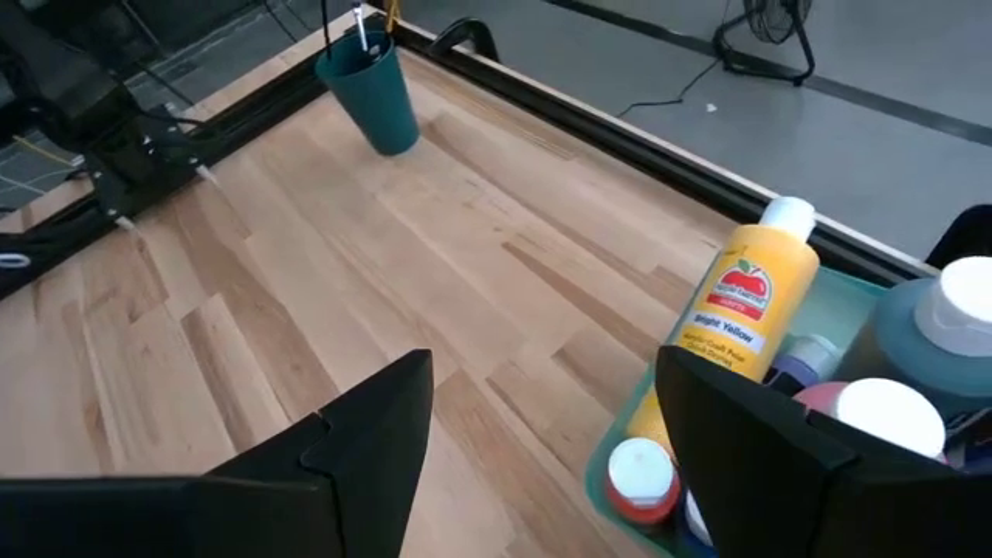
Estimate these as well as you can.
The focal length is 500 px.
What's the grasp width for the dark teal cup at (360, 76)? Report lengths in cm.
My estimate is 6.7 cm.
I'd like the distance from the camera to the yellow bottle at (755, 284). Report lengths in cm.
Looks like 26.2 cm.
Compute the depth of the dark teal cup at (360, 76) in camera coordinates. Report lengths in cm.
Its depth is about 47.0 cm.
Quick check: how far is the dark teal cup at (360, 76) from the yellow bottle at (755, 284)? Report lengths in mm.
390 mm
